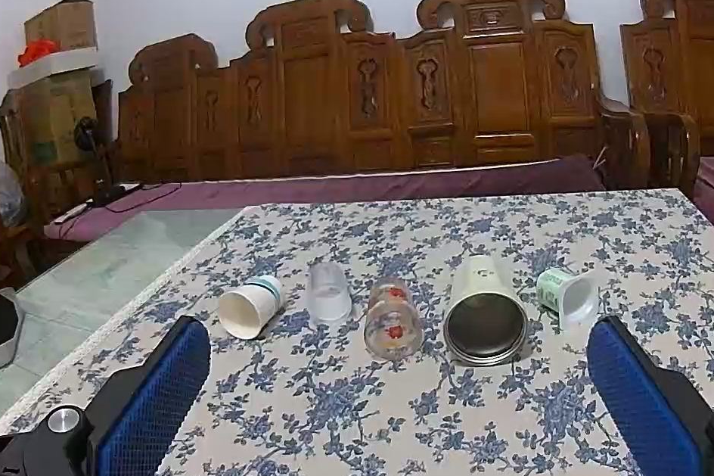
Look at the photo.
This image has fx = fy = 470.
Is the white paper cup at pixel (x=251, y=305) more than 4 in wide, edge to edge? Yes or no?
No
